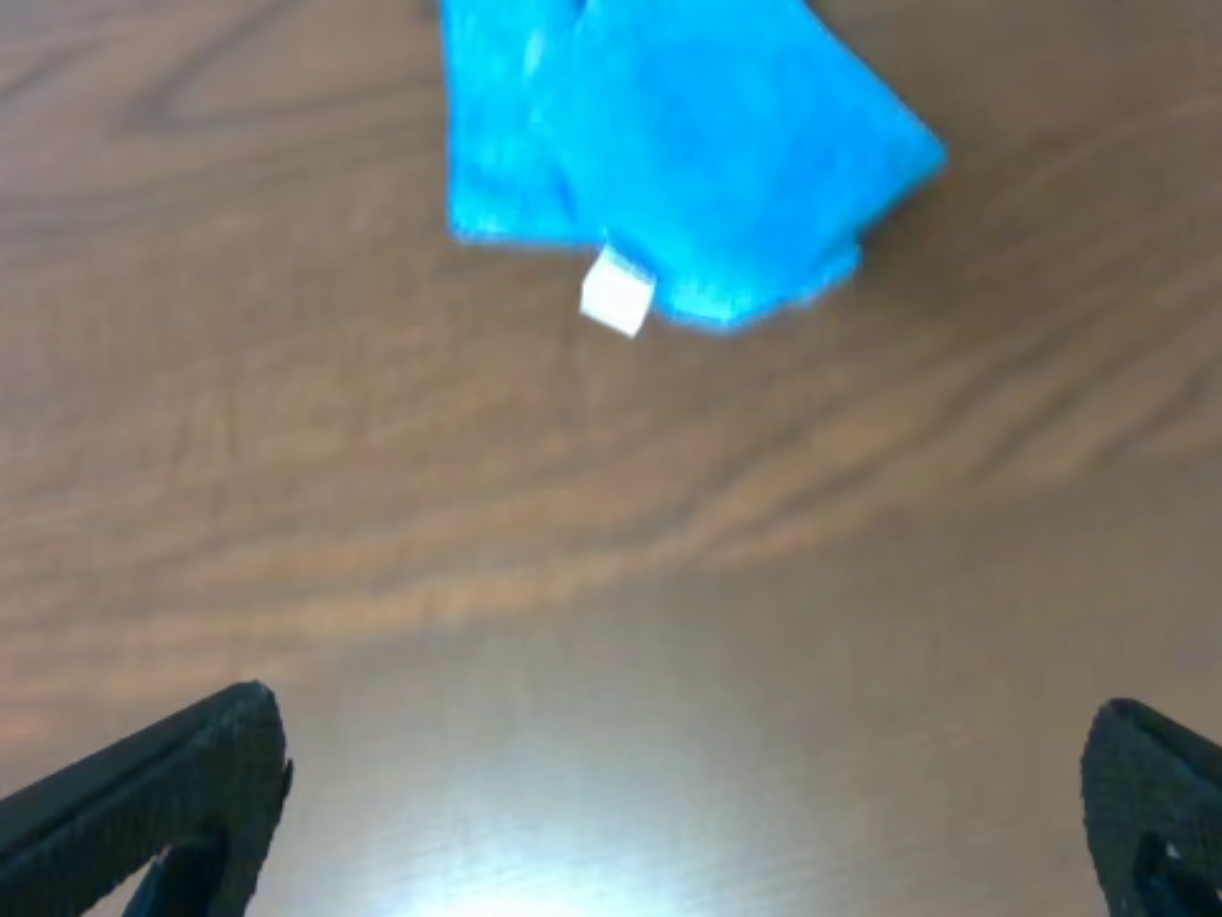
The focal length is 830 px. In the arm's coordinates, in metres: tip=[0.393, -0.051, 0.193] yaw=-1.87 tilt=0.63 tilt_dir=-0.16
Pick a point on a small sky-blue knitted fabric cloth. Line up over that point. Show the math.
Small sky-blue knitted fabric cloth: pixel (681, 136)
Spot straight below the gripper: (735, 664)
Gap right in the picture ≈ -0.015 m
Gap up in the picture ≈ 0.174 m
Picture right, in the arm's axes = (cos(yaw), sin(yaw)) = (cos(-1.87), sin(-1.87)) = (-0.295, -0.956)
Picture up, in the arm's axes = (-sin(yaw), cos(yaw)) = (0.956, -0.295)
Move = gap right · picture right + gap up · picture up = -0.015 · (-0.295, -0.956) + 0.174 · (0.956, -0.295) = (0.171, -0.037) m
Target = tip + move = (0.393, -0.051) + (0.171, -0.037) = (0.564, -0.088) m
Length of the move = √(0.171² + (-0.037)²) = 0.175 m
Lined up before moving (within 0.02 m)? 0.175 ≥ 0.02, so no
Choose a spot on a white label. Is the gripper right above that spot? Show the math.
White label: pixel (619, 291)
Spot straight below the gripper: (735, 664)
Gap right in the picture ≈ -0.035 m
Gap up in the picture ≈ 0.120 m
Picture right, in the arm's axes = (cos(yaw), sin(yaw)) = (cos(-1.87), sin(-1.87)) = (-0.295, -0.956)
Picture up, in the arm's axes = (-sin(yaw), cos(yaw)) = (0.956, -0.295)
Move = gap right · picture right + gap up · picture up = -0.035 · (-0.295, -0.956) + 0.120 · (0.956, -0.295) = (0.125, -0.002) m
Target = tip + move = (0.393, -0.051) + (0.125, -0.002) = (0.518, -0.053) m
Length of the move = √(0.125² + (-0.002)²) = 0.125 m
Lined up (within 0.02 m)? 0.125 ≥ 0.02, so no
